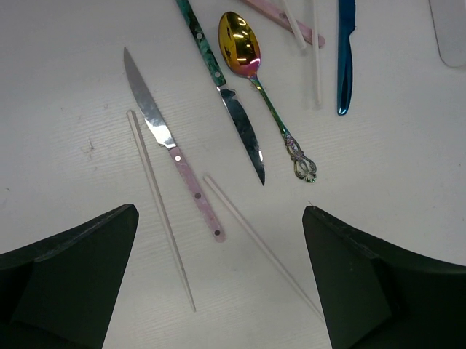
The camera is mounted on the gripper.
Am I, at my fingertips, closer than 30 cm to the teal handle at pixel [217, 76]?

Yes.

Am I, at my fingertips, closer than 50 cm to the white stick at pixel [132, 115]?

Yes.

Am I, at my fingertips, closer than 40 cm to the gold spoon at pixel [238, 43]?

Yes.

